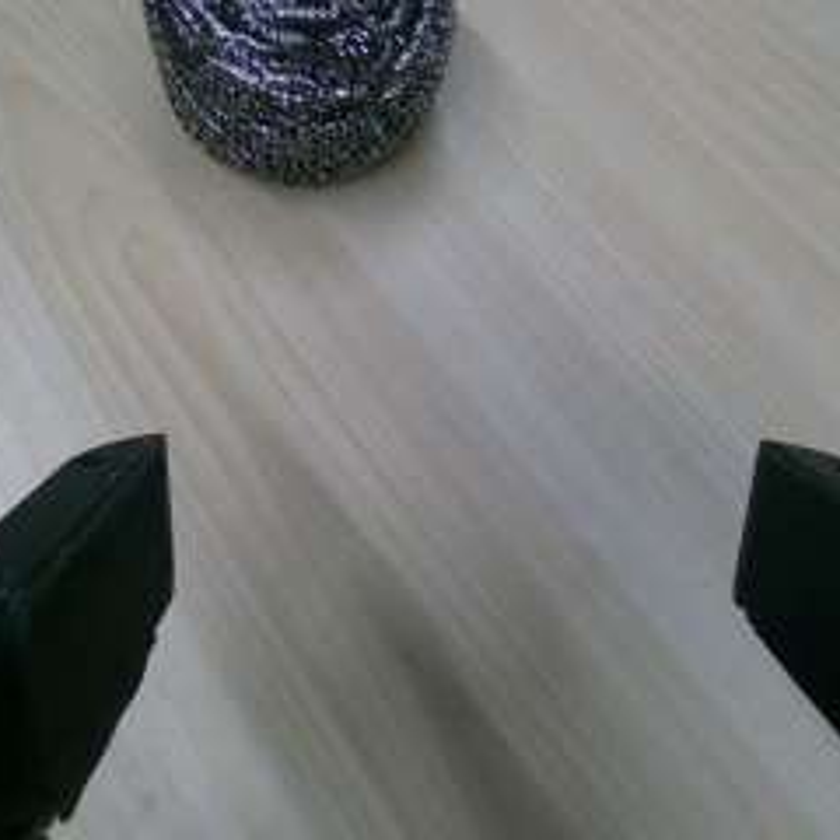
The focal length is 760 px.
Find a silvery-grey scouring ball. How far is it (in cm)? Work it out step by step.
Location: (302, 78)
Endpoints: (169, 92), (435, 92)
Size in the image = 435 − 169 = 266 px
True size ≈ 5.2 cm
Distance from the camera = focal length × true size ÷ size in the image = 760 × 5.2 ÷ 266 = 14.9 cm
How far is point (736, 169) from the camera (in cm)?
16.7
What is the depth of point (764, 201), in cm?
16.5
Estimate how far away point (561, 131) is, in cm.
16.9
